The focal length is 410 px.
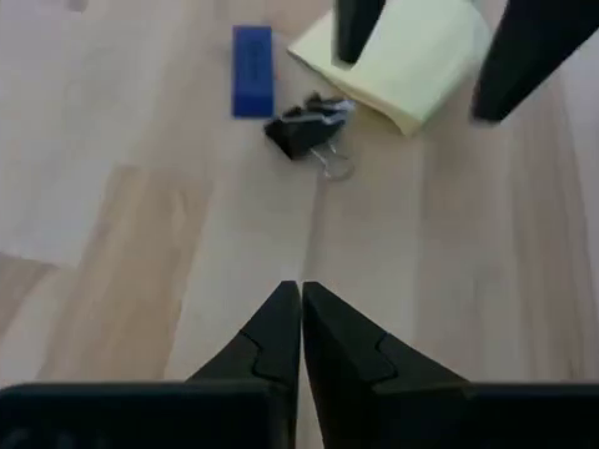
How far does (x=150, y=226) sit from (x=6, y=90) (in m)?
0.096

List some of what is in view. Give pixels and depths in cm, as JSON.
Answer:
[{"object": "clip", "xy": [307, 125], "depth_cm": 18.0}]

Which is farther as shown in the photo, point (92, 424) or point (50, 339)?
point (50, 339)

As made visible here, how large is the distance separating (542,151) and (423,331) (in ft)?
0.376

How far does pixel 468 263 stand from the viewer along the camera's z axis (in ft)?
0.586

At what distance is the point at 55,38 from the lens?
0.618 ft

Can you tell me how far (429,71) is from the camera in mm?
212

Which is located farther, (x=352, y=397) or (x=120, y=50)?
(x=120, y=50)

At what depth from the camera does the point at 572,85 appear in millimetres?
232

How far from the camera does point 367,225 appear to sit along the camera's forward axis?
0.177 meters

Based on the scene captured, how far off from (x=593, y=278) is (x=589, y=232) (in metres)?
0.022

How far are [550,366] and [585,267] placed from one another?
0.049m

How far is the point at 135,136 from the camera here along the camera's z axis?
0.578 ft

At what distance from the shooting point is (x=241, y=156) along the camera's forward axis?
0.181 m

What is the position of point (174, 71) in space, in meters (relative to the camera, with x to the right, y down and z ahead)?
(-0.061, -0.075, 0.193)

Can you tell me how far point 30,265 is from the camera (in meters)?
0.147

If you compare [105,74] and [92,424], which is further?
[105,74]

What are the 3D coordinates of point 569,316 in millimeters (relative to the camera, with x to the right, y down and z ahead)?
(112, 38, 178)
